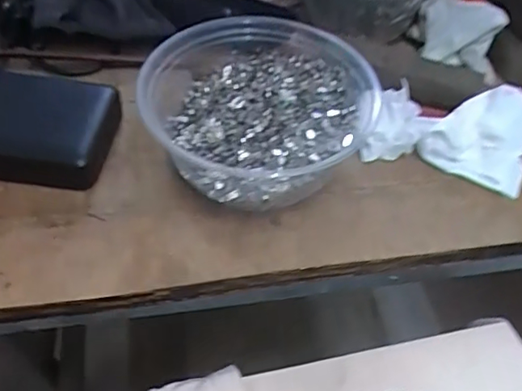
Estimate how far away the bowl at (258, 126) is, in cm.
34.7
